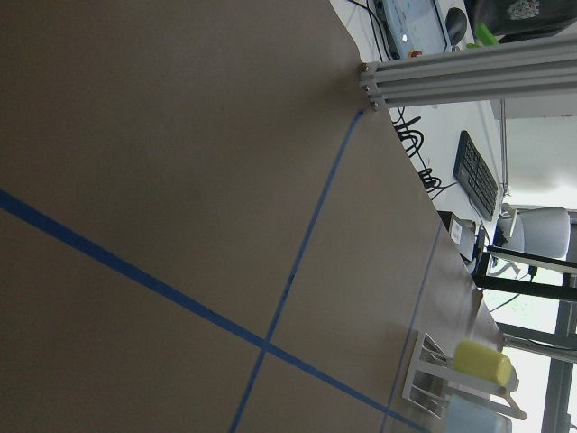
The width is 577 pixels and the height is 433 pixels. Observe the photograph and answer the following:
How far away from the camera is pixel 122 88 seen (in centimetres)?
32.7

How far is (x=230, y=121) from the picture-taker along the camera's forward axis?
415mm

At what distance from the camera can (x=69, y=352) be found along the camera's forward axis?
312 mm

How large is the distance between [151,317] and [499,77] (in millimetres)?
459

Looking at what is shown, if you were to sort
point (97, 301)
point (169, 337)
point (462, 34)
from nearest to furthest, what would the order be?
point (97, 301), point (169, 337), point (462, 34)

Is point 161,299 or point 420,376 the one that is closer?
point 161,299

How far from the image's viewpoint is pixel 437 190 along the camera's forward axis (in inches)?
45.15

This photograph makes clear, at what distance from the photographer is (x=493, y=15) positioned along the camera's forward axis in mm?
1476

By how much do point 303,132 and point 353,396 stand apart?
42.0 centimetres

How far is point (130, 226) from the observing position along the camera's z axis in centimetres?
34.2

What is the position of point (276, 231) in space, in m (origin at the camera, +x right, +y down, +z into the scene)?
(-0.015, 0.014, 0.483)

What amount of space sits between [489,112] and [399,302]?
1.018 meters

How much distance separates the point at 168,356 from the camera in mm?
381

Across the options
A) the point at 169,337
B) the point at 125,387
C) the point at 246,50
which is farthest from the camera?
the point at 246,50

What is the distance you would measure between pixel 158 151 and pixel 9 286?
14.9 cm

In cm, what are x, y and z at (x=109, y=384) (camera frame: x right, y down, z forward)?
(-14.5, 13.4, 33.9)

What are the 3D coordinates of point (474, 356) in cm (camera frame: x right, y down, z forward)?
(34.6, 25.7, 78.1)

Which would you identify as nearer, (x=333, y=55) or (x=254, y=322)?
(x=254, y=322)

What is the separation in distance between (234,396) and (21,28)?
1.249 ft

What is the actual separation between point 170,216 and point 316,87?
25.9cm

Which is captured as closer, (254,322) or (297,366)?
(254,322)

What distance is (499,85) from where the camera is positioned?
49.9 centimetres

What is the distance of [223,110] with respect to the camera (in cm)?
40.7
